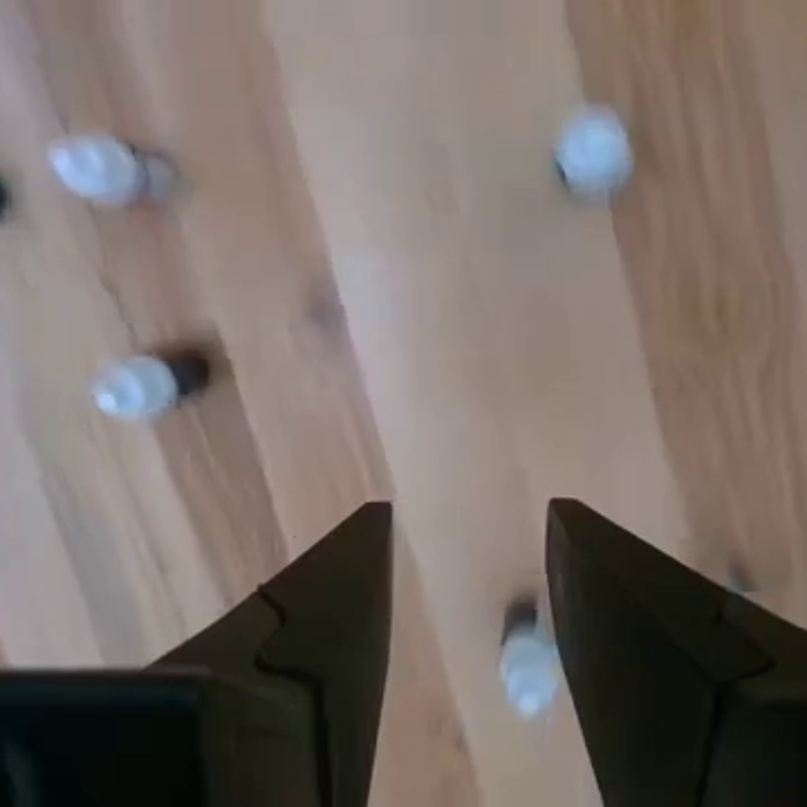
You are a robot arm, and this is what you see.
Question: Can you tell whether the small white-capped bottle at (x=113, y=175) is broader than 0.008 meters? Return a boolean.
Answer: True

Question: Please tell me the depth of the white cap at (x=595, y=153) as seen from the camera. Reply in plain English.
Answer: The estimated depth of the white cap at (x=595, y=153) from the camera is 0.176 meters.

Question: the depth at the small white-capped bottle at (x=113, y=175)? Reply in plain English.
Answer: The depth of the small white-capped bottle at (x=113, y=175) is 0.202 meters.

